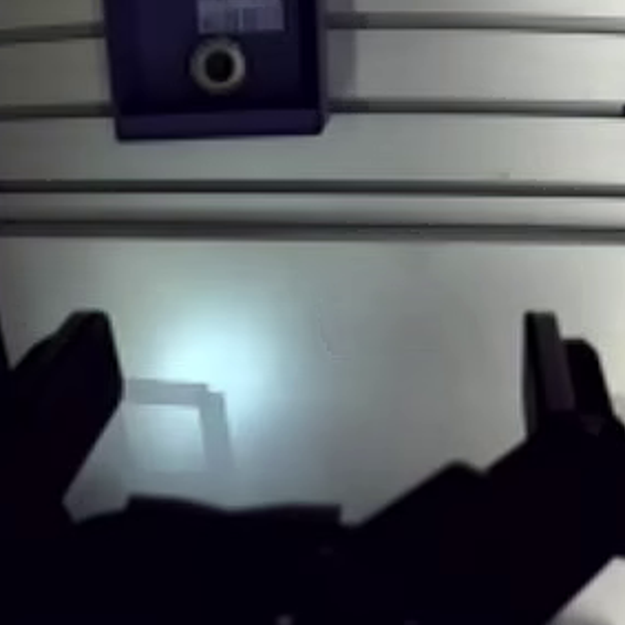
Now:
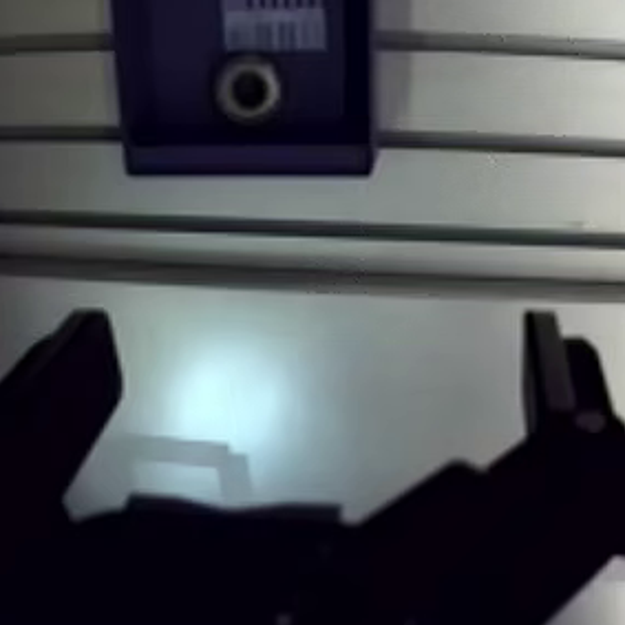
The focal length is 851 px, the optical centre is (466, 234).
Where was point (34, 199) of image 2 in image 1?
[37, 169]
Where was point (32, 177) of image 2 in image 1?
[35, 150]
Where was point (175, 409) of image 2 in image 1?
[159, 353]
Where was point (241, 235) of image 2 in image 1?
[216, 193]
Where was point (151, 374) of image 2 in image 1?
[138, 322]
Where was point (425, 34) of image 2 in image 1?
[366, 14]
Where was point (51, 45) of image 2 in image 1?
[52, 35]
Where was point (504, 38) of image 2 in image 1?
[435, 16]
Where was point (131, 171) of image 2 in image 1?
[121, 138]
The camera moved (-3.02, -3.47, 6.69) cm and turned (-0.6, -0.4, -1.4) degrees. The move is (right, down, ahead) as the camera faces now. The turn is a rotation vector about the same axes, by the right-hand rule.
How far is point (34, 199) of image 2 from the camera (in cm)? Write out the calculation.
Same point in image 1: (37, 169)
Lens distortion: too large to triangulate
Depth by eye ≈ 43.4 cm
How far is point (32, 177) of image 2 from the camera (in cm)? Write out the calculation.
Same point in image 1: (35, 150)
Lens distortion: too large to triangulate
Depth by eye ≈ 42.9 cm
